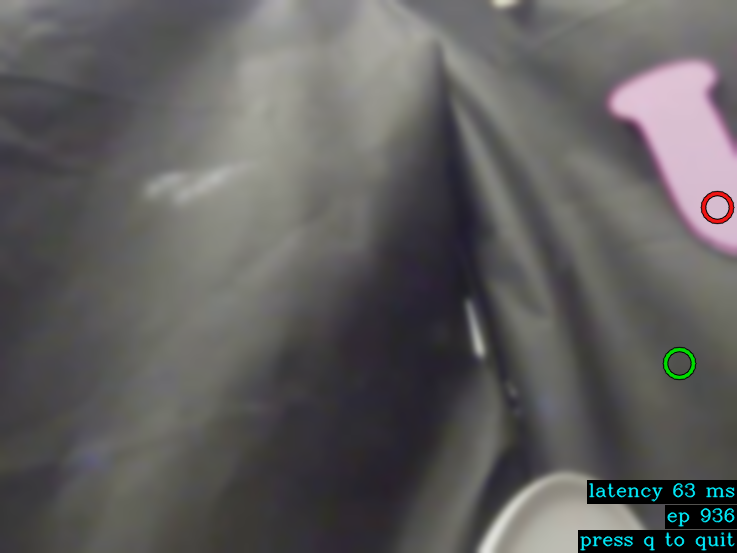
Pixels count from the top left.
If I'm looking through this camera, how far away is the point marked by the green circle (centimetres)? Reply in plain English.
Relative to the camera, the point marked by the green circle sits at a depth of 40.9 centimetres.
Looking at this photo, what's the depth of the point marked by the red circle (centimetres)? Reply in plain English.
From the viewpoint of this photo, the point marked by the red circle is 41.3 centimetres away.
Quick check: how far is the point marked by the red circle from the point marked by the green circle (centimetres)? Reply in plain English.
Measured point to point, the point marked by the red circle and the point marked by the green circle are 17.2 centimetres apart.
